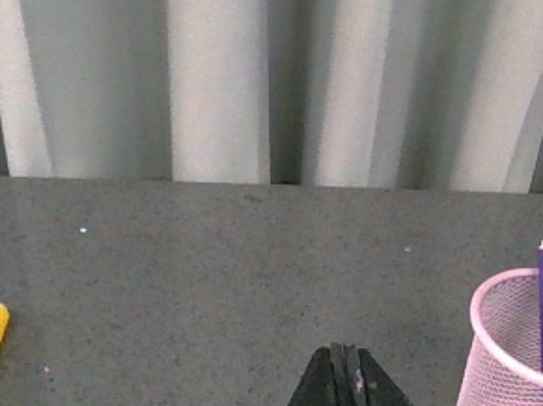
Can you measure the spot at pixel (514, 308) to the spot at pixel (187, 101) (cm)?
Just about 33.7 centimeters.
Please tell me the depth of the spot at pixel (47, 47) as seen from the camera. Report lengths in cm.
The spot at pixel (47, 47) sits about 58.1 centimeters away.
closer one? the spot at pixel (504, 380) / the spot at pixel (407, 313)
The spot at pixel (504, 380) is closer.
whats closer to the camera the spot at pixel (187, 101) or the spot at pixel (514, 308)
The spot at pixel (514, 308).
is the spot at pixel (284, 276) more distant from the lens than the spot at pixel (125, 123)
Reply YES or NO.
NO.
